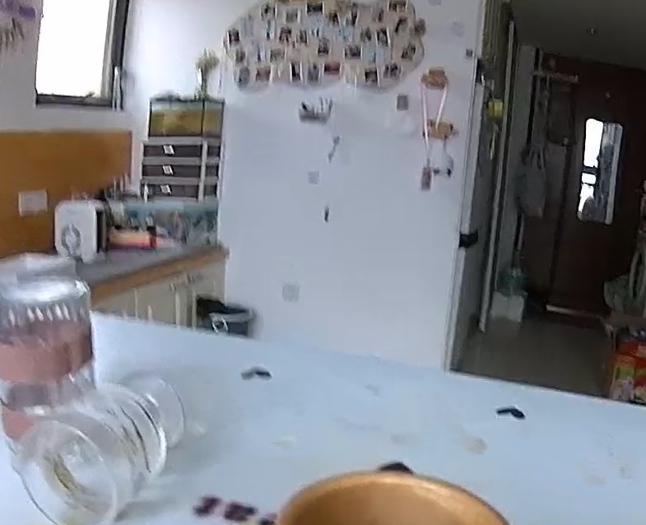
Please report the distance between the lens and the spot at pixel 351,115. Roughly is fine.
~2.51 m
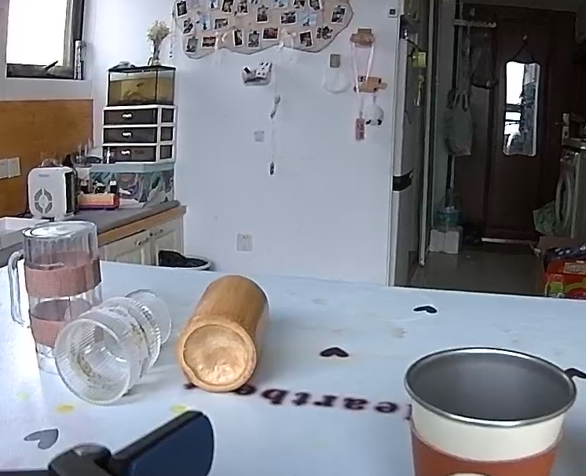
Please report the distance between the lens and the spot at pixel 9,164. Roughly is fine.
~2.42 m
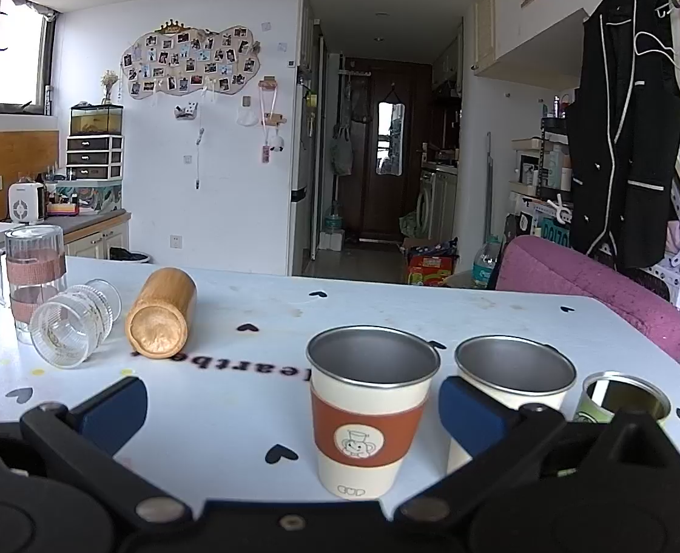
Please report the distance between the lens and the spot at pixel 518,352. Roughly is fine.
~0.29 m
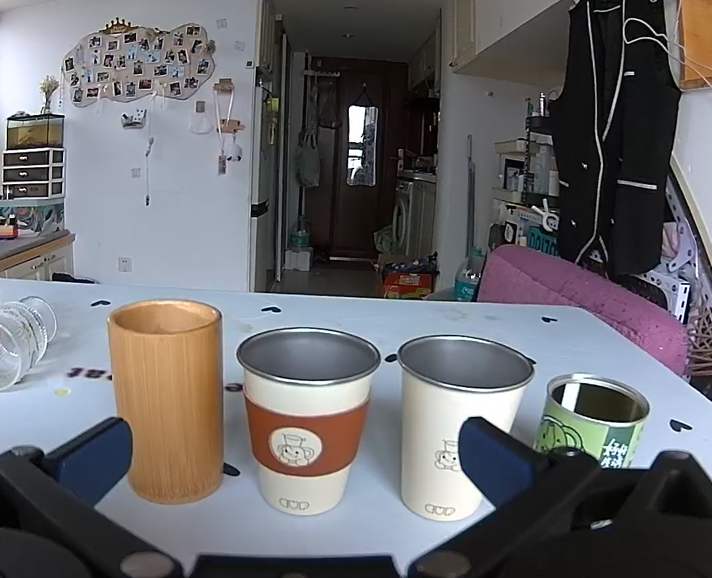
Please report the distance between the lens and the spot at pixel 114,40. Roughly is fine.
~2.26 m
